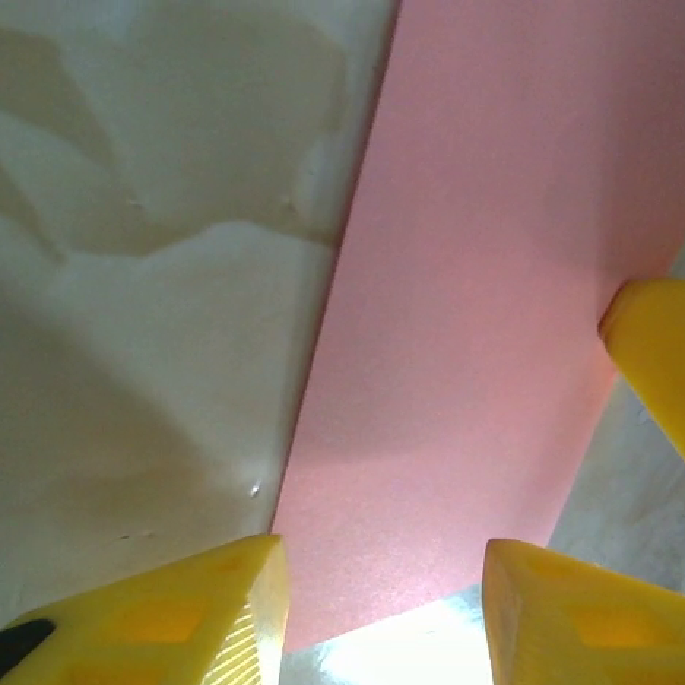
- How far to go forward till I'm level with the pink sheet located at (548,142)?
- To be level with the pink sheet located at (548,142), the gripper must still advance 3.2cm.
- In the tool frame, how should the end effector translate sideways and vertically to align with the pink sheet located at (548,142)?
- In the gripper's own frame, pointing the fingers straight at the pink sheet located at (548,142) calls for a shift of 2.7cm right and 6.2cm up.
